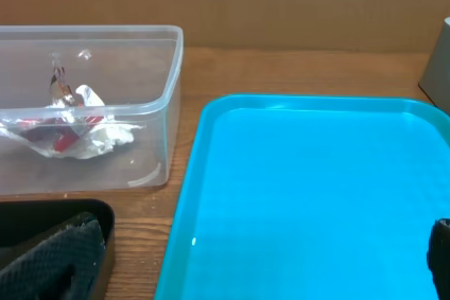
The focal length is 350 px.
**Question:** What's the remaining forward stroke to the foil wrapper at (66, 136), in m?
**Answer:** 0.164

**Question:** Is the gripper more to the left than the foil wrapper at (66, 136) is? Answer yes or no.
**Answer:** No

